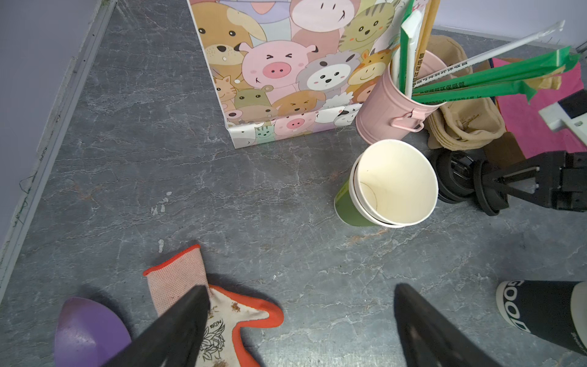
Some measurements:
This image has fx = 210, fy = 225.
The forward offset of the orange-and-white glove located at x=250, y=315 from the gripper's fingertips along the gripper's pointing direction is 9 centimeters.
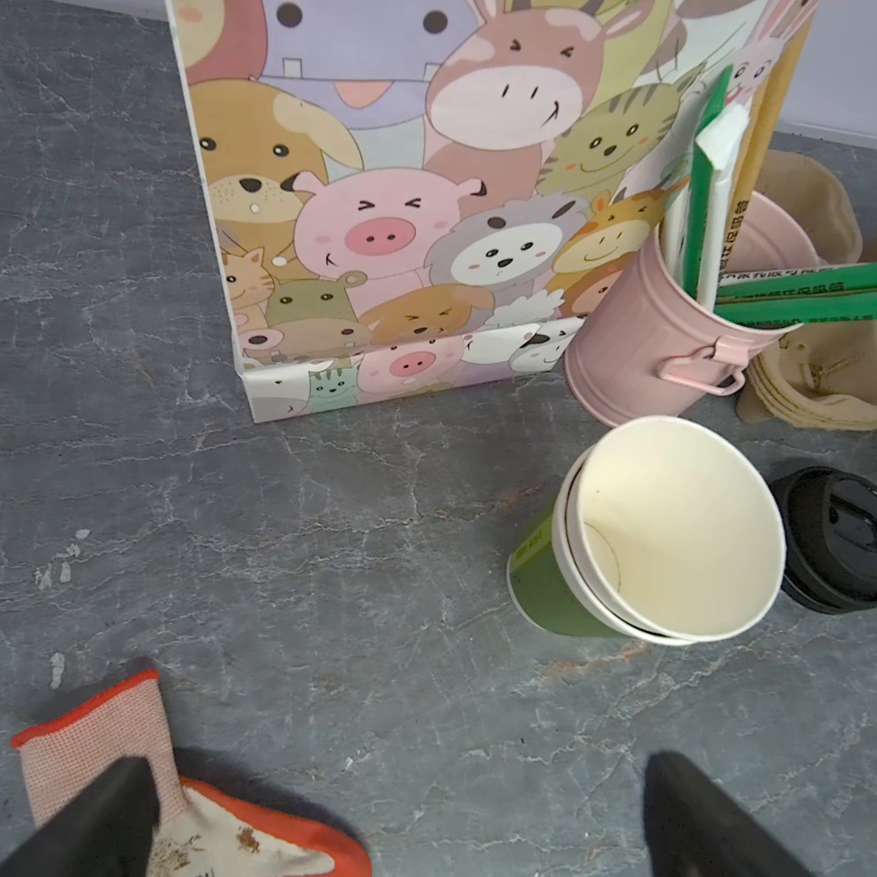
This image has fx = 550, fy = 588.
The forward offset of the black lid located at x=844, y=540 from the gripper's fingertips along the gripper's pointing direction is 22 centimeters.
